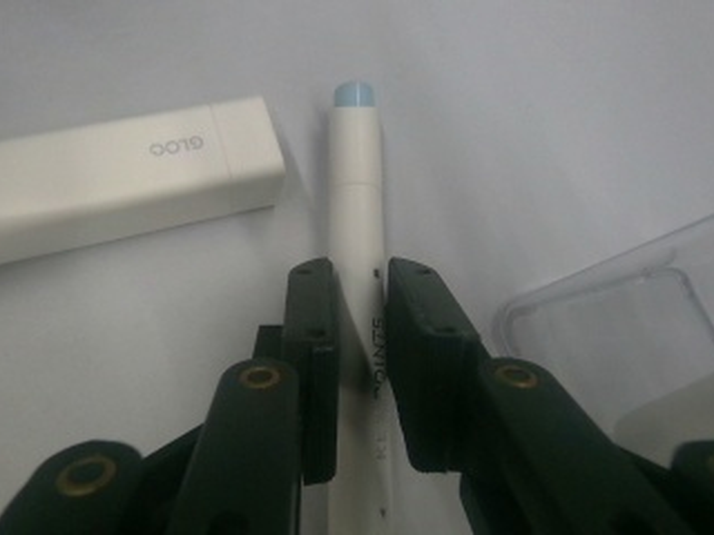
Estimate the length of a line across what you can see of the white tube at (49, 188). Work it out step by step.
Real span: about 2.2 cm
Endpoints: (37, 137), (63, 248)
Span in pixels = sqrt((63 - 37)^2 + (248 - 137)^2) = 114 px
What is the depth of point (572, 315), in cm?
12.2
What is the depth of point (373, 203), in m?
0.104
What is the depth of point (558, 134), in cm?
13.8
